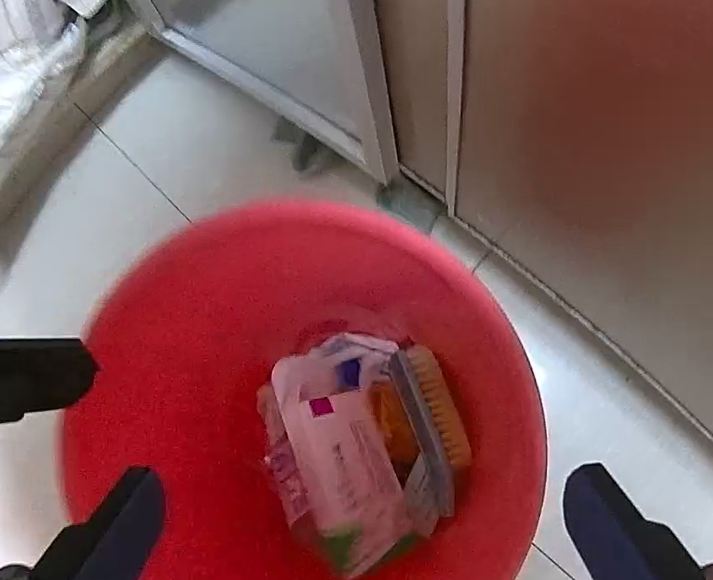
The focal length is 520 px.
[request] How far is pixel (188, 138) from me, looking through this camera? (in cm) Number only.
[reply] 50.9
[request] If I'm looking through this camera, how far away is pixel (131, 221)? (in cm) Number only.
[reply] 49.6
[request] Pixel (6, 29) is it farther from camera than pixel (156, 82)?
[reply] No
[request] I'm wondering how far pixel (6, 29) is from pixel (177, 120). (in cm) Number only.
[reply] 21.9
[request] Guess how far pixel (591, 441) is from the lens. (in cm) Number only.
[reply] 35.7
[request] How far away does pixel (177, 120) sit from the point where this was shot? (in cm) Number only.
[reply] 51.4
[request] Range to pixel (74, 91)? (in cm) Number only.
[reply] 44.5
